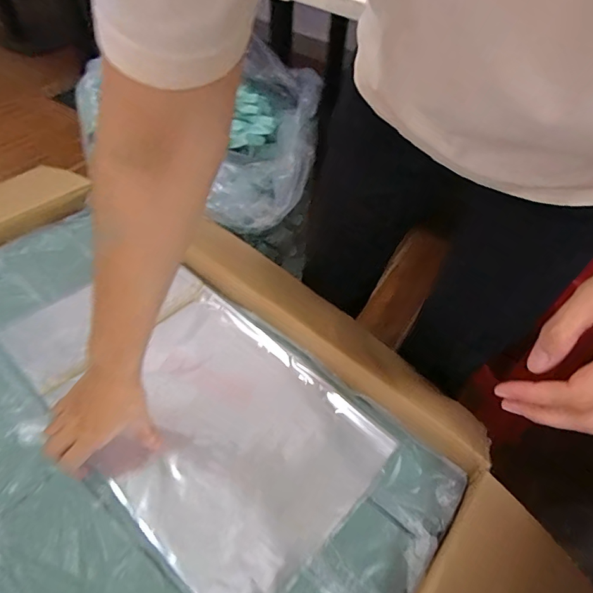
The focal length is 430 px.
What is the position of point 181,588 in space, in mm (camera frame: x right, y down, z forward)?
(-111, 286, 412)

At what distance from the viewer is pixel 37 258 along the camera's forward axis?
2.227 feet

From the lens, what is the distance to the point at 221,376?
57.5 cm

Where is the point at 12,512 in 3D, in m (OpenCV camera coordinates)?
(-0.291, 0.223, 0.447)

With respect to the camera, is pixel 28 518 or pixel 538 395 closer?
pixel 538 395

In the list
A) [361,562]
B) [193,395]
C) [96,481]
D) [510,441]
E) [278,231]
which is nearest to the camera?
[361,562]

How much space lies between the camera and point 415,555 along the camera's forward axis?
1.348 ft

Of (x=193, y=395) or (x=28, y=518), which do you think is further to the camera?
(x=193, y=395)

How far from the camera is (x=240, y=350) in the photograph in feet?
1.968

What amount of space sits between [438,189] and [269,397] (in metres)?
0.359

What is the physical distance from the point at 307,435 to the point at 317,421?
2.3cm

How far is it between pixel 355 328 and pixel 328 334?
0.132ft

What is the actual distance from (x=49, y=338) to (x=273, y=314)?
312mm

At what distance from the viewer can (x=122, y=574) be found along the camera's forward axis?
414 mm

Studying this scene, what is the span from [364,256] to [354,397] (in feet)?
0.717

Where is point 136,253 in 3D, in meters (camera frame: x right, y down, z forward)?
(-0.117, -0.031, 0.321)

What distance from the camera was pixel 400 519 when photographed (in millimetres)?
453

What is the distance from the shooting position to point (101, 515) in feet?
1.487

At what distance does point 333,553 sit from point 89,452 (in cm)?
27.2

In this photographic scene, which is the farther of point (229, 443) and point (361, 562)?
point (229, 443)

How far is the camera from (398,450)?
0.499 meters

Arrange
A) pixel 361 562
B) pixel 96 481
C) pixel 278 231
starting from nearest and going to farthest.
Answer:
pixel 361 562, pixel 96 481, pixel 278 231

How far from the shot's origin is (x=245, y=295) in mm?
593
